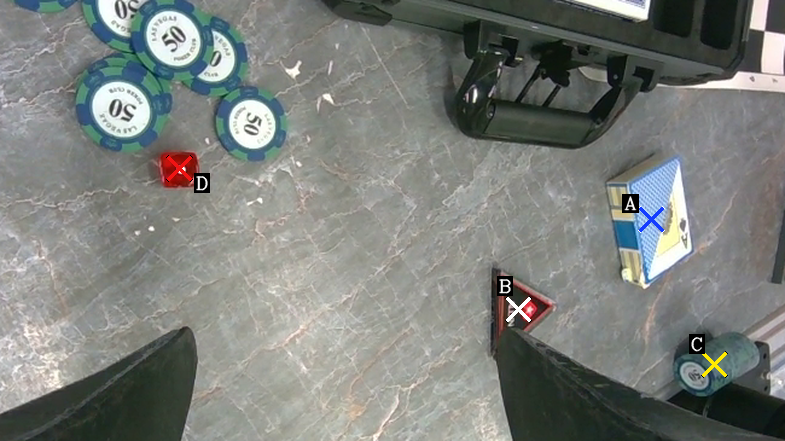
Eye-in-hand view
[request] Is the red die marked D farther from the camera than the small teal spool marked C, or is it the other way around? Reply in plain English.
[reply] The small teal spool lies farther out.
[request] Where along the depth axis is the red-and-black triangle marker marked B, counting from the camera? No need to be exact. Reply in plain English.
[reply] It's about 39 centimeters away.
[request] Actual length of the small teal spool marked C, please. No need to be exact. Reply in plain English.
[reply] Maybe 8 centimeters.
